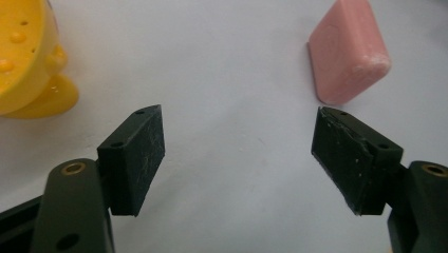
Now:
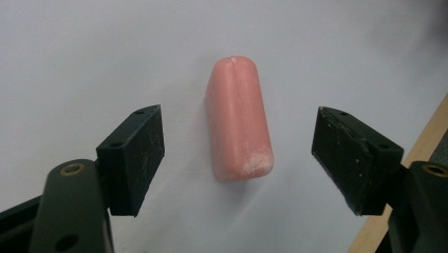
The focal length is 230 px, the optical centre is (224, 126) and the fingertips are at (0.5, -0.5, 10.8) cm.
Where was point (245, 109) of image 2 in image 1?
[367, 25]
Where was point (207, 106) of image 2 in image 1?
[311, 47]
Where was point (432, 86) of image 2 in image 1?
out of view
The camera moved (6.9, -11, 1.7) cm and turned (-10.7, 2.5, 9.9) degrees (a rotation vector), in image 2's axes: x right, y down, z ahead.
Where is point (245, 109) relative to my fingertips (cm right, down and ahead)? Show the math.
In image 1: (367, 25)
Lens distortion: small
With the camera's turn undone = (367, 25) rotated by (10.7, -2.5, -9.9) degrees = (344, -53)
Disparity in y = -53 - 109 = -162 px
Pixels from centre = -53 - 126 = -179 px
Depth = (focal length × move down - pixels from centre × move ahead) / disparity = (230 × (-11) - (-179) × 1.7) / (-162) = (-2530 - (-304.3)) / (-162) = -2225.7 / (-162) = 13.7 cm
Right of the camera = (x - centre x) × depth / focal length = (245 - 224) × 13.7 / 230 = 1.3 cm
Down from the camera = (y - centre y) × depth / focal length = (109 - 126) × 13.7 / 230 = -1.0 cm
Offset = (right, down, depth) - fingertips = (1.3, -1.0, 13.7) - (0.5, -0.5, 10.8) = (0.8, -0.5, 2.9) cm
Would the fingertips close on that exact spot? no
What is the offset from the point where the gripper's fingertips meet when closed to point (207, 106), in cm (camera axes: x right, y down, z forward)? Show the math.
In image 1: (311, 47)
Lens distortion: small
With the camera's turn undone = (311, 47) rotated by (10.7, -2.5, -9.9) degrees = (287, -18)
Disparity in y = -18 - 106 = -124 px
Pixels from centre = -18 - 126 = -144 px
Depth = (focal length × move down - pixels from centre × move ahead) / disparity = (230 × (-11) - (-144) × 1.7) / (-124) = (-2530 - (-244.8)) / (-124) = -2285.2 / (-124) = 18.4 cm
Right of the camera = (x - centre x) × depth / focal length = (207 - 224) × 18.4 / 230 = -1.4 cm
Down from the camera = (y - centre y) × depth / focal length = (106 - 126) × 18.4 / 230 = -1.6 cm
Offset = (right, down, depth) - fingertips = (-1.4, -1.6, 18.4) - (0.5, -0.5, 10.8) = (-1.9, -1.1, 7.6) cm
Would the fingertips close on that exact spot? no
